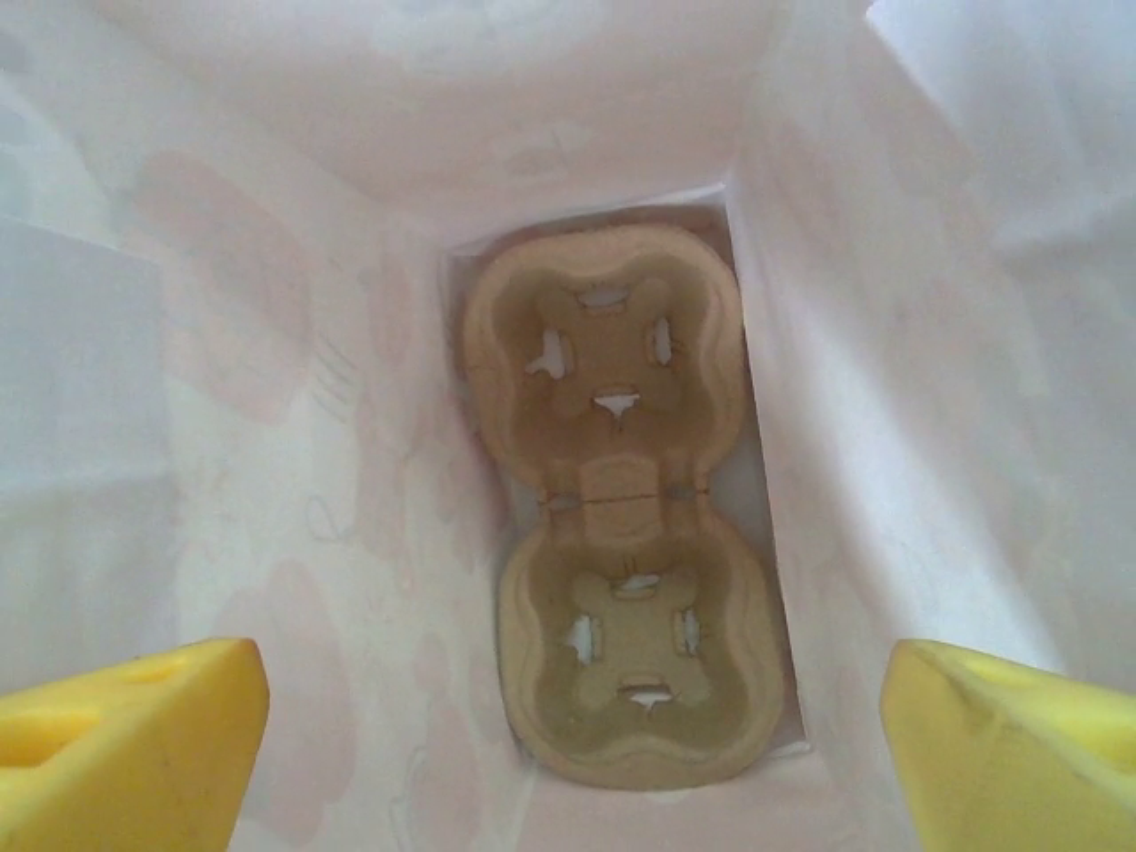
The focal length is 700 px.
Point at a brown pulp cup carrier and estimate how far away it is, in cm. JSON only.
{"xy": [641, 661], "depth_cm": 30.6}
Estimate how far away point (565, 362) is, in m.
0.31
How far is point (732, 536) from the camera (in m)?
0.28
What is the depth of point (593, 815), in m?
0.25
